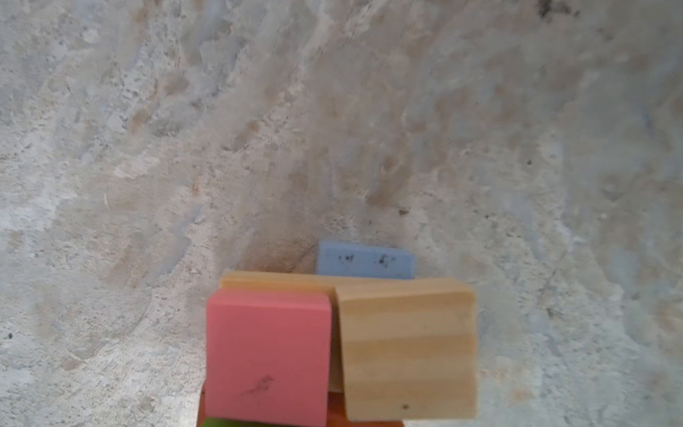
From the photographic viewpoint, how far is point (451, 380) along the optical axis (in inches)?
3.39

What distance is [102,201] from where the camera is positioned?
0.381ft

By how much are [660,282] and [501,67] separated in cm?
8.3

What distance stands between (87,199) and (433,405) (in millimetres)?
128

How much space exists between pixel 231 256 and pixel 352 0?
0.290 ft

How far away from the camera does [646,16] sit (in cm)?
13.7

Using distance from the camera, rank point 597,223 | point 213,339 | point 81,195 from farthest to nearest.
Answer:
point 597,223 > point 81,195 > point 213,339

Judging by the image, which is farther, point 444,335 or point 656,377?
point 656,377

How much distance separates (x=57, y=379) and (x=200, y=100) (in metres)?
0.12

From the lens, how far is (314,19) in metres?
0.12

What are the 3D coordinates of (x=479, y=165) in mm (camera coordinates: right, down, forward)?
(43, -13, 132)

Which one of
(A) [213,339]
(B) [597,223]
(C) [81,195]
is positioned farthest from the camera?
(B) [597,223]

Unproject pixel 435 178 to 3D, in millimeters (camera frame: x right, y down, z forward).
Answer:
(29, -10, 131)

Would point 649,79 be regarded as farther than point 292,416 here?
Yes

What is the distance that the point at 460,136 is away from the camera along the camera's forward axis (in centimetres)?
13.1

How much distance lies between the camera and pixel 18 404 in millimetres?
112

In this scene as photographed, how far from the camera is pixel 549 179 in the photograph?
13.5 centimetres

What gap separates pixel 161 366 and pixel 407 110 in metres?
0.12

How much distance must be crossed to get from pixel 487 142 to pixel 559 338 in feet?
0.22

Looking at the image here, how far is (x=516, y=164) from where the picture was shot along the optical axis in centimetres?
13.4

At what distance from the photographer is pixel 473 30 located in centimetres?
13.1

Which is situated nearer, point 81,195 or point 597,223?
point 81,195

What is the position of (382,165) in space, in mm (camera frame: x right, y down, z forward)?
(12, -14, 129)
